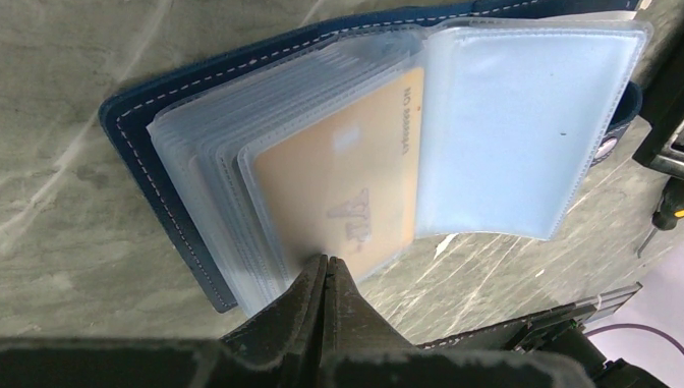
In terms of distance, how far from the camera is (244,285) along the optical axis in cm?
14.4

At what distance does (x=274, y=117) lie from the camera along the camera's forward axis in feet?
0.339

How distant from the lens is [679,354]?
26.32 inches

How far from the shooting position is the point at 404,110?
126 millimetres

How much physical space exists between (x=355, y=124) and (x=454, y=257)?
0.168 m

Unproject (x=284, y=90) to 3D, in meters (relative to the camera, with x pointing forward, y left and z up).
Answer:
(0.108, 0.014, 0.025)

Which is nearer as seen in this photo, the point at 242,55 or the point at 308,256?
the point at 242,55

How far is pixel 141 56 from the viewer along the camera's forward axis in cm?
10.1

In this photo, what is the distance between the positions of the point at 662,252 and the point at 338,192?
0.657 m

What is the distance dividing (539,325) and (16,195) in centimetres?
51.0

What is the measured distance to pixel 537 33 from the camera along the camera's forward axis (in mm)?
118

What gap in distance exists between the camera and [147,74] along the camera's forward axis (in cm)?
10.5

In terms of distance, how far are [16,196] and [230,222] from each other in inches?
2.05

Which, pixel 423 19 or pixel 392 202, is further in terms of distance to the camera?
pixel 392 202

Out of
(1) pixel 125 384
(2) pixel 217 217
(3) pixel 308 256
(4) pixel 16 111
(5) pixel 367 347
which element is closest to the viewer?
(1) pixel 125 384

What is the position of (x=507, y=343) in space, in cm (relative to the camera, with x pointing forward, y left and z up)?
(49.1, -18.9, -17.1)

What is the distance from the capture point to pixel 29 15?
86 millimetres
